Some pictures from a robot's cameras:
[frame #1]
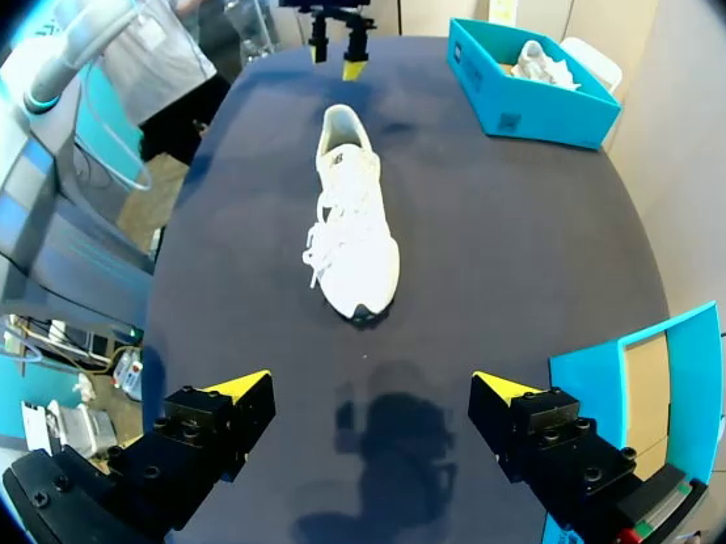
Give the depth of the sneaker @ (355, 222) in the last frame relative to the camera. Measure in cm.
30.0 centimeters or so.

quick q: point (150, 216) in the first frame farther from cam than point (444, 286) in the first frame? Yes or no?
yes

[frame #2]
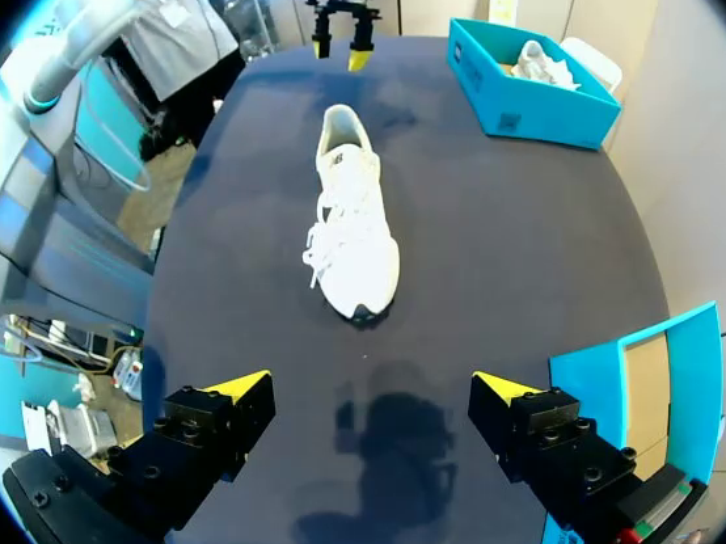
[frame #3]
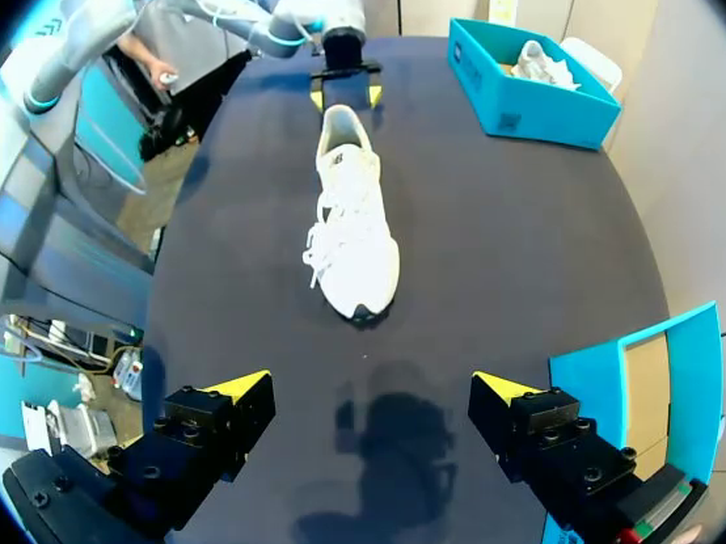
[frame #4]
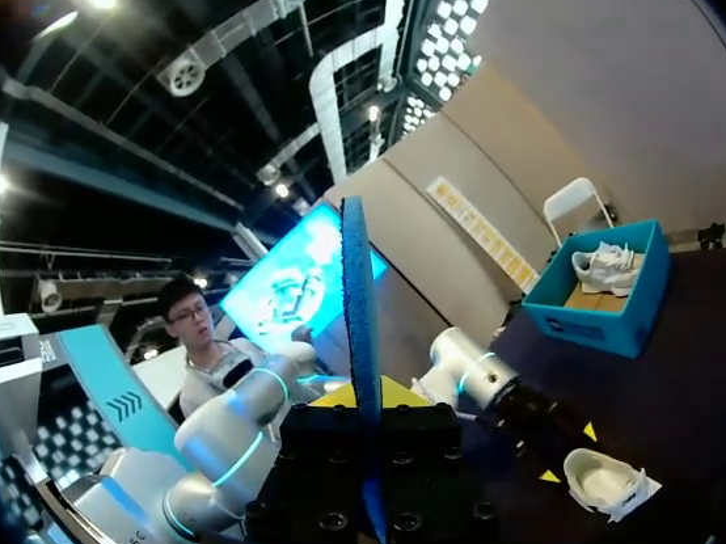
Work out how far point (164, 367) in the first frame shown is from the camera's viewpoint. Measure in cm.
It's 34.6 centimeters away.

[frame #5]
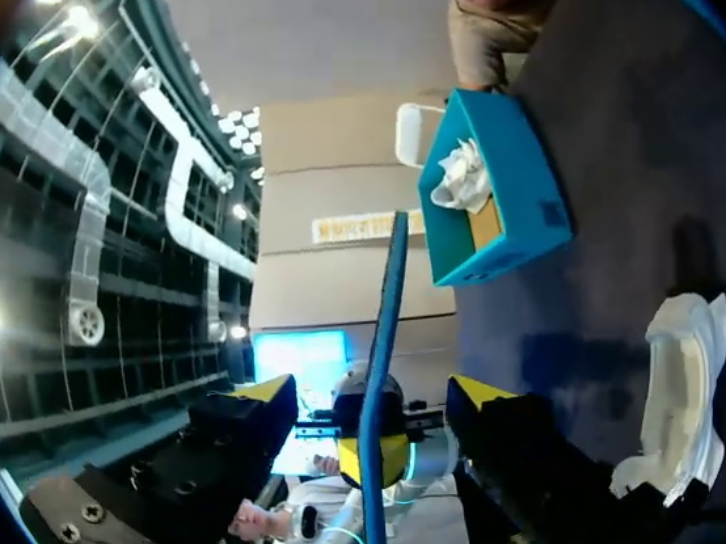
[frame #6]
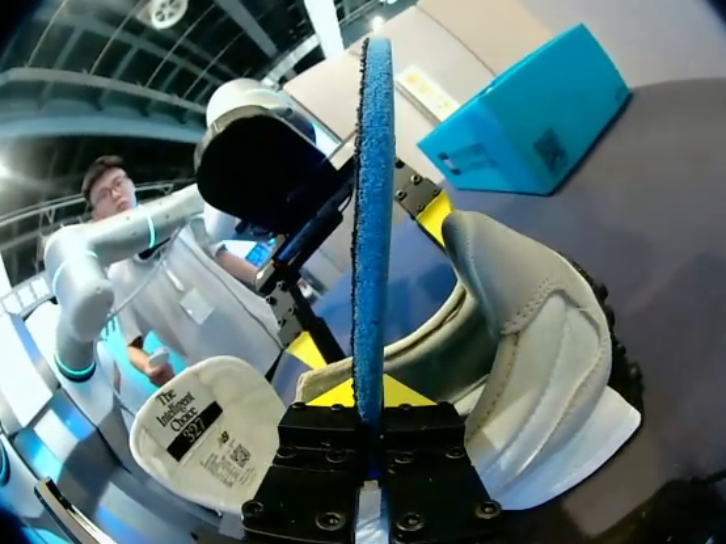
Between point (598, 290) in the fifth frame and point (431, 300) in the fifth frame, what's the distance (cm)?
Estimated: 175.2 centimeters.

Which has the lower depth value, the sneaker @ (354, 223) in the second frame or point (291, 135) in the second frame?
That's the sneaker @ (354, 223) in the second frame.

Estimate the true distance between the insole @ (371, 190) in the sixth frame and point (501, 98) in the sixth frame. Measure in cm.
The distance is about 28.2 centimeters.

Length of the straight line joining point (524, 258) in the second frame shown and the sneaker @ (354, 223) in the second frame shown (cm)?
Just about 24.9 centimeters.

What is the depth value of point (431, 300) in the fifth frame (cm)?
I'd estimate 202.5 centimeters.

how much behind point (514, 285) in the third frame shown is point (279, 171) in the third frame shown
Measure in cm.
12.5 centimeters.

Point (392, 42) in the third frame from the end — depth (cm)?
About 476.8 centimeters from the camera.

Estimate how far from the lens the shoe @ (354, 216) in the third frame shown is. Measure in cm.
Maybe 30.2 centimeters.

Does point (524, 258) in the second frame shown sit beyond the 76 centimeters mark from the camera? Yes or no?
no

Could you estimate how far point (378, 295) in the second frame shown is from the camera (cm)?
Point (378, 295) in the second frame shown sits about 30.1 centimeters away.

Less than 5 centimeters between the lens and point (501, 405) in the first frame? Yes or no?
no

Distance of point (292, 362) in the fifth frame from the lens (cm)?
I'd say 174.4 centimeters.

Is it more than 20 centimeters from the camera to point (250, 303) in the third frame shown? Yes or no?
yes

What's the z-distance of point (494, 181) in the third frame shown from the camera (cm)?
Estimated at 40.3 centimeters.

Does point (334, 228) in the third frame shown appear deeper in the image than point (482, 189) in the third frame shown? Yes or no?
no

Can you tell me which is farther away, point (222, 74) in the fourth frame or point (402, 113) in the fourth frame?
I think point (402, 113) in the fourth frame.

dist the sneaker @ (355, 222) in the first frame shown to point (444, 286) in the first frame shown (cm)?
It comes to 14.5 centimeters.

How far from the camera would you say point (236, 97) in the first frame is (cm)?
Depth: 61.4 centimeters.

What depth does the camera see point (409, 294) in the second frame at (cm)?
Estimated at 35.1 centimeters.

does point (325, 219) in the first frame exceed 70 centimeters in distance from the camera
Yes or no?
no

